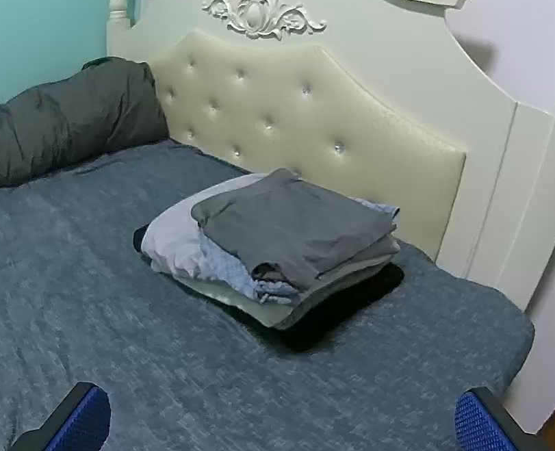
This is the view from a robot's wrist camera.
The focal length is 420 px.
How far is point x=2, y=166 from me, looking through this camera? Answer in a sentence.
The image puts point x=2, y=166 at a depth of 90.9 centimeters.
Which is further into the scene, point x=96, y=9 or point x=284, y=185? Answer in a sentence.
Of the pair point x=96, y=9 and point x=284, y=185, the one farther out is point x=96, y=9.
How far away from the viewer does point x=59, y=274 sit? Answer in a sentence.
The distance from the camera to point x=59, y=274 comes out to 68.1 centimeters.
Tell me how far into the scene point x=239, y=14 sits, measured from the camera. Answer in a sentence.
Relative to the camera, point x=239, y=14 sits at a depth of 89.8 centimeters.
